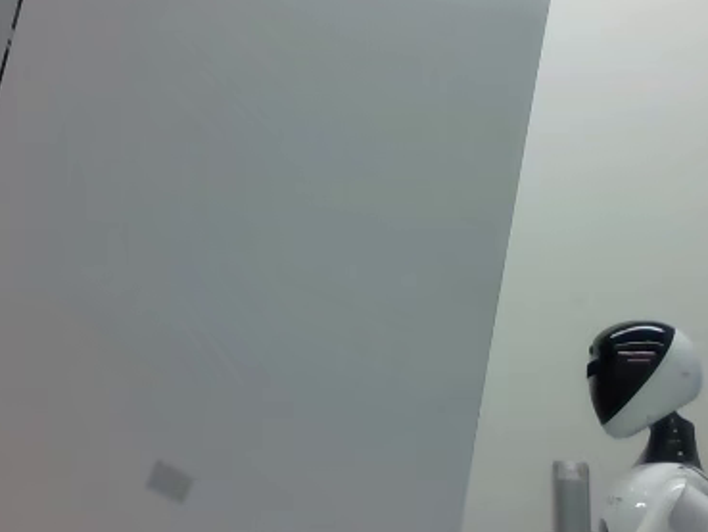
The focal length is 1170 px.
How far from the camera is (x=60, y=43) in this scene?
2.892ft

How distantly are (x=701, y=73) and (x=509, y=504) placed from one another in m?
1.171

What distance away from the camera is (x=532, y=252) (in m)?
2.866

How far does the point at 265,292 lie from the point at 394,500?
16.9cm

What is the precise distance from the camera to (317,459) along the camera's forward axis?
0.809 m

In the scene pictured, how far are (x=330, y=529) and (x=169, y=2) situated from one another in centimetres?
40.9

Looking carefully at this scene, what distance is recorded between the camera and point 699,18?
3.008 m

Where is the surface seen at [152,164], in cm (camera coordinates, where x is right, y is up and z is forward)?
(-14.9, 7.6, 85.9)

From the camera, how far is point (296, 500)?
804mm

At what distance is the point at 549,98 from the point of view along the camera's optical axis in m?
2.959

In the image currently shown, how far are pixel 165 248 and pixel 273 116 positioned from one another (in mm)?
127

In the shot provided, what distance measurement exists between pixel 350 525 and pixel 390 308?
0.151m

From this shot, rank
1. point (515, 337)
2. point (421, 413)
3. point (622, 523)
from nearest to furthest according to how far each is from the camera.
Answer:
point (421, 413) < point (622, 523) < point (515, 337)

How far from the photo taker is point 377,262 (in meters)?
0.834

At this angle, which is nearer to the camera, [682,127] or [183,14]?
[183,14]

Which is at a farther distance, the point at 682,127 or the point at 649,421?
the point at 682,127

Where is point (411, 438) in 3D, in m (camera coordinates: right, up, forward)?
(0.039, -0.118, 0.808)

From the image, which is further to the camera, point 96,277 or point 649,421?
point 649,421

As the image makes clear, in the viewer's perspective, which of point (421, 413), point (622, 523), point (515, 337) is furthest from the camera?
point (515, 337)

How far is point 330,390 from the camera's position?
818 millimetres

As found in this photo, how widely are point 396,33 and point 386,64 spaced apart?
0.99 inches

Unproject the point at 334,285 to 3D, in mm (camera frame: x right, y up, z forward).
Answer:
(-14, -14, 832)

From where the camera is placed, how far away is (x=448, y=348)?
819mm
